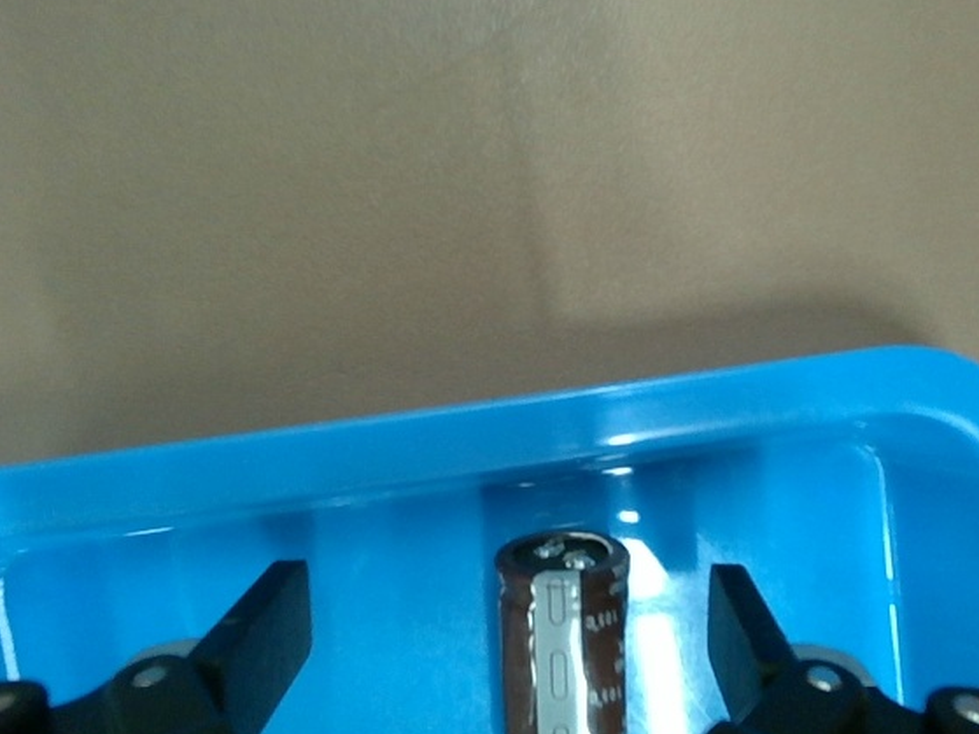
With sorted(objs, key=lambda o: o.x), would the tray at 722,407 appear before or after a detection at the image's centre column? After
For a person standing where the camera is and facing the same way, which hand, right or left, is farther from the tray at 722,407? Left
